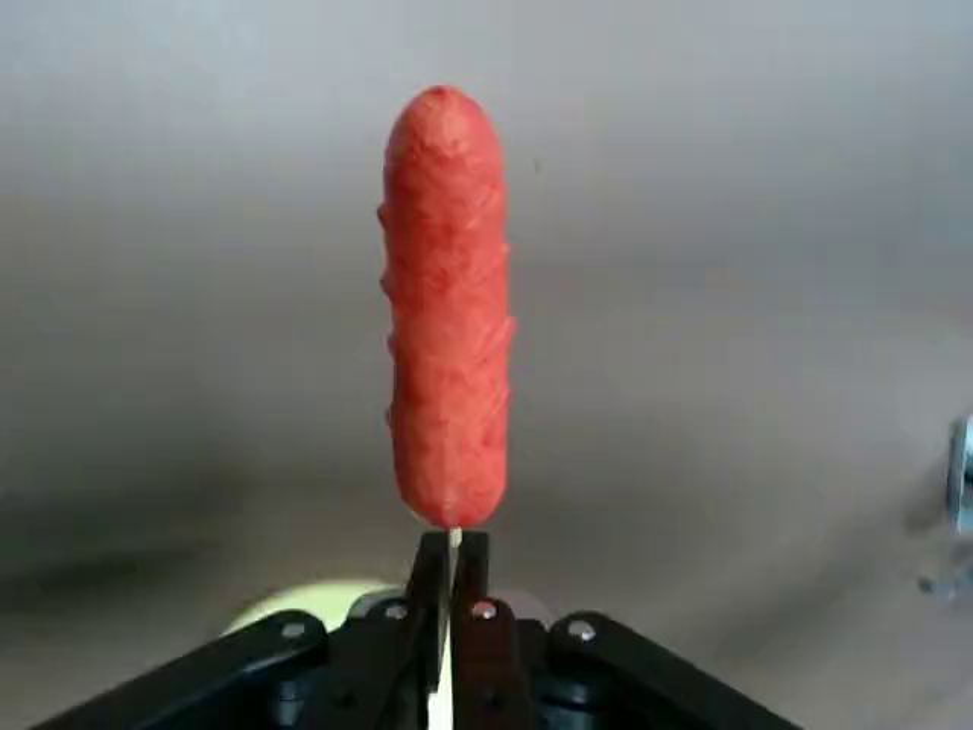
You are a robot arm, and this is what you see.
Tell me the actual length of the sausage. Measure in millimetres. 95 mm.
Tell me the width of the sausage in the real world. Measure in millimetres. 26 mm.
